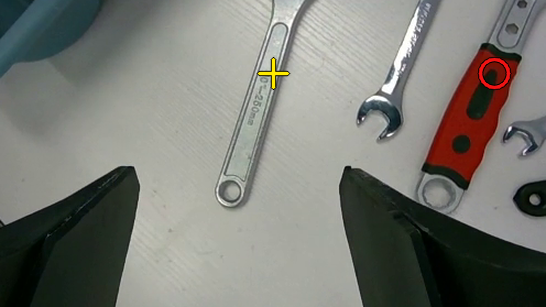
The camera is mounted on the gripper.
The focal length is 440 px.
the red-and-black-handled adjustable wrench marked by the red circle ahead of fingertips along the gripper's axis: 15 centimeters.
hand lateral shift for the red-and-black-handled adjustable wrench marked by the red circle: Right 19 centimeters.
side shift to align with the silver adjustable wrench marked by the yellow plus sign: Right 3 centimeters.
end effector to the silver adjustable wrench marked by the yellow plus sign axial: 18 centimeters.
